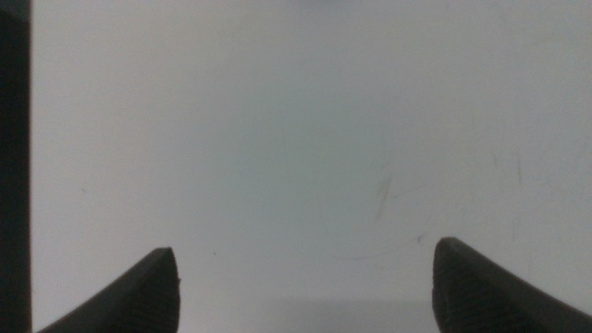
For alignment with the dark stand pole seen at <17, 265>, is a left correction of the hand required? (Y/N) Y.
Tell me how much farther the gripper must advance to line up with the dark stand pole seen at <17, 265>. Tell me briefly. About 0.167 m, forward only.
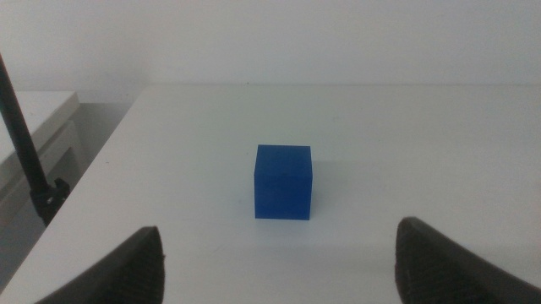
Tell me how much farther the gripper must advance to line up with the blue cube. Tell me briefly. About 0.194 m, forward only.
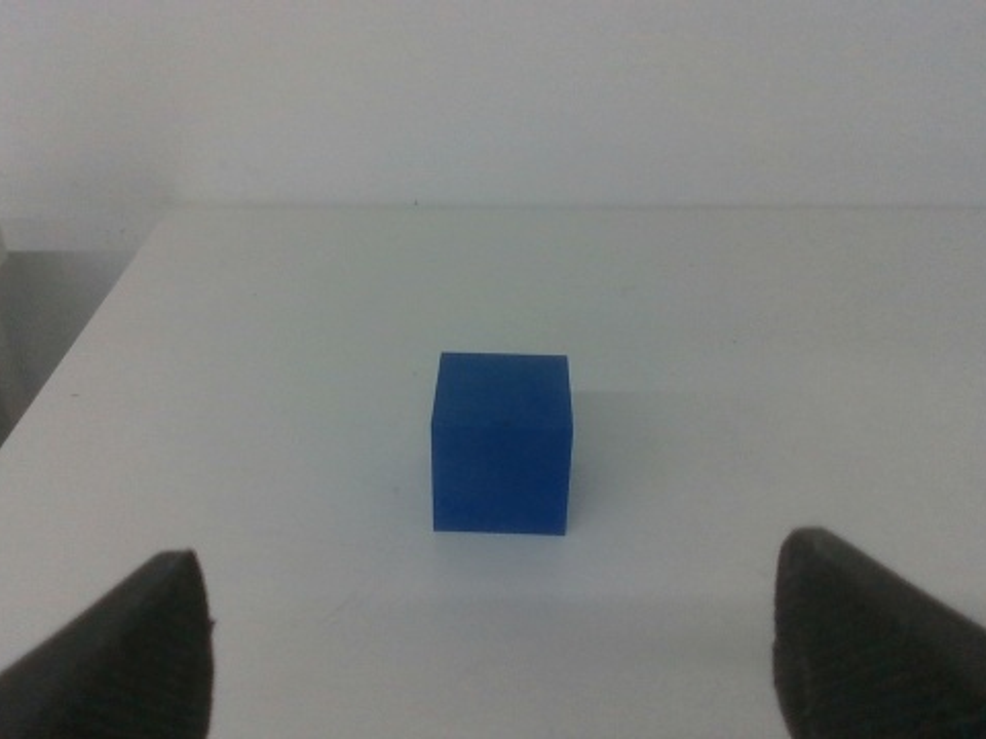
Tell me how much farther the gripper must advance to line up with the blue cube. Tell me briefly. About 0.194 m, forward only.
